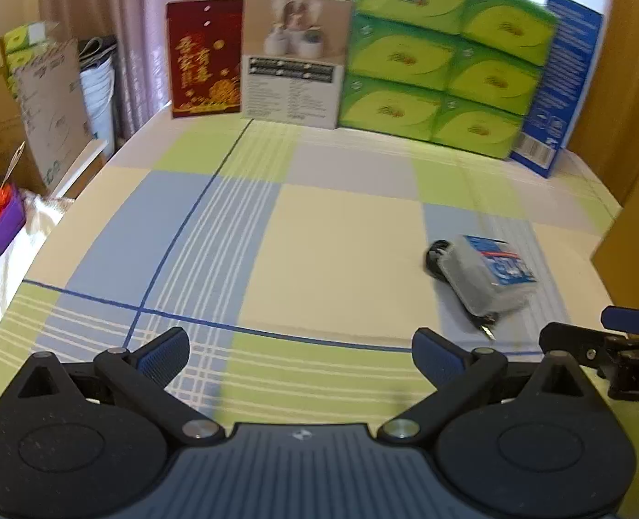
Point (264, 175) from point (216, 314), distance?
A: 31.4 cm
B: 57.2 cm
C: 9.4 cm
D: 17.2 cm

D

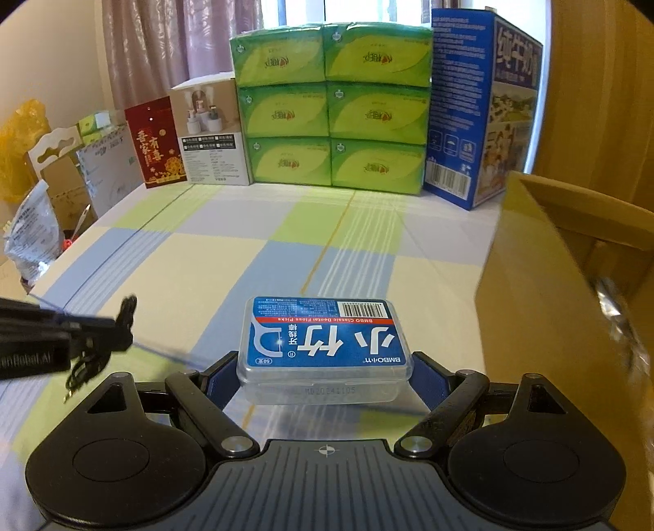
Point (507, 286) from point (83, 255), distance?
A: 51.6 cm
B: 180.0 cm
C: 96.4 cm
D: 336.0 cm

A

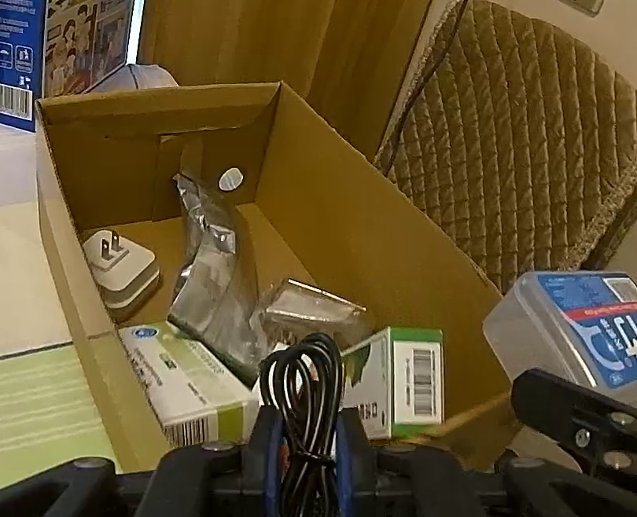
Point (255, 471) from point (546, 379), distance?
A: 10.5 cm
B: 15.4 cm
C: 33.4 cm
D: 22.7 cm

A

